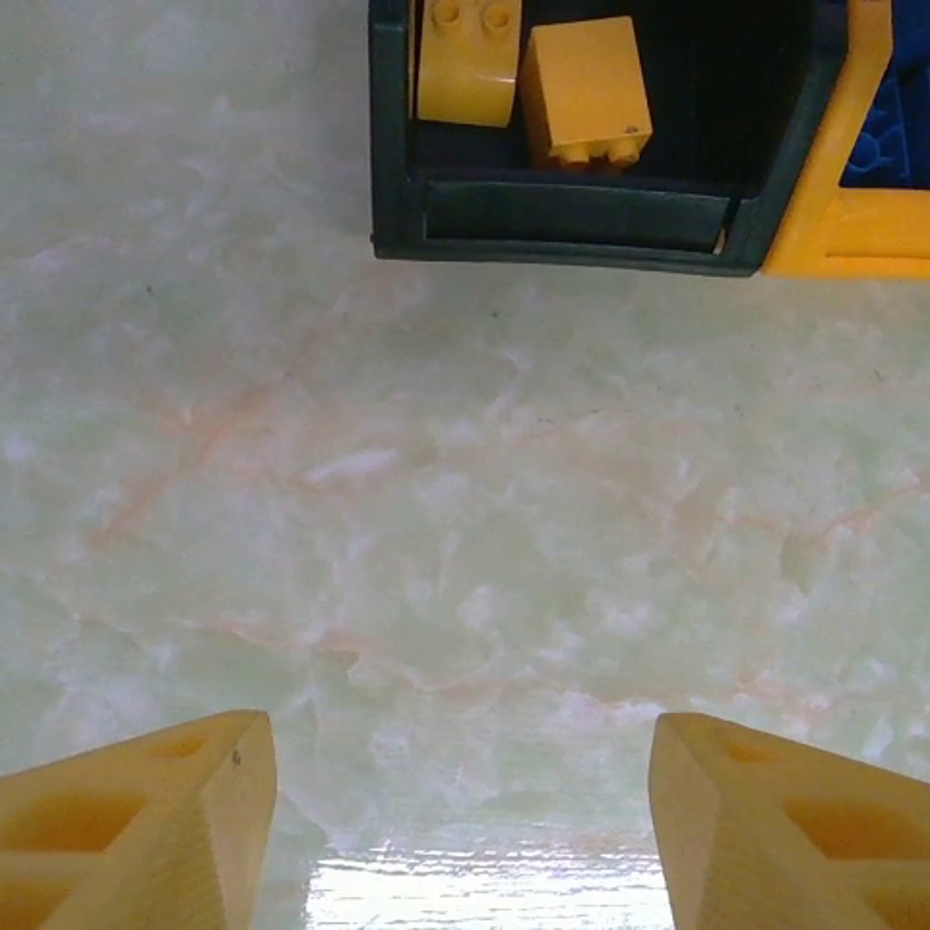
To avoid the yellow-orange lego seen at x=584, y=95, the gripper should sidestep left.
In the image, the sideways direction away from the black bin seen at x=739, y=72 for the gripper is left.
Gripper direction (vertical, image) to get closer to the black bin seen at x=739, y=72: up.
